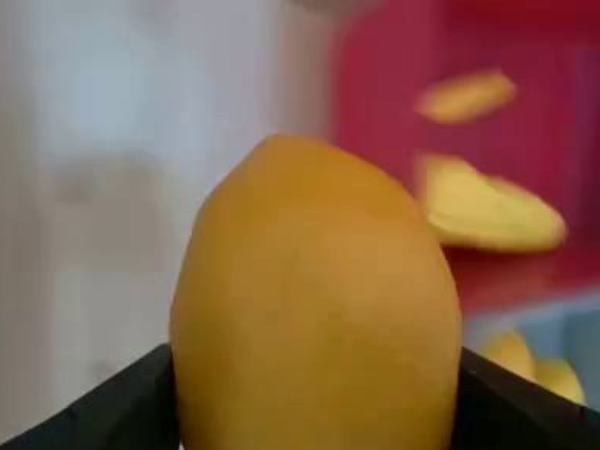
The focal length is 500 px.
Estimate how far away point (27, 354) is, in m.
0.19
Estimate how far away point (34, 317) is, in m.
0.19
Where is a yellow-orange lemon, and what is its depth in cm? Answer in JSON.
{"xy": [316, 340], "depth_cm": 7.8}
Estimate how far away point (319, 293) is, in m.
0.08
